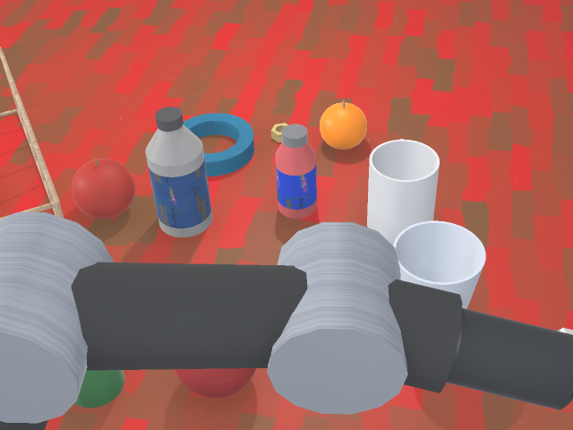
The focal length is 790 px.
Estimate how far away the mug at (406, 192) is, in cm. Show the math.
Physical size: about 7.6 cm
Edge pixels: (368, 191), (435, 193)
Size in the image = sqrt((435 - 368)^2 + (193 - 191)^2) = 67 px
Depth = focal length * physical size / size in the image = 790 * 7.6 / 67 = 89.6 cm
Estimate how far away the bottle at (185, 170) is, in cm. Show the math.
Physical size: about 6.4 cm
Edge pixels: (150, 176), (205, 167)
Size in the image = sqrt((205 - 150)^2 + (176 - 167)^2) = 56 px
Depth = focal length * physical size / size in the image = 790 * 6.4 / 56 = 90.3 cm
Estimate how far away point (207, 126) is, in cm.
110.5
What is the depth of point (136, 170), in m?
1.060
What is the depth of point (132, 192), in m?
0.972
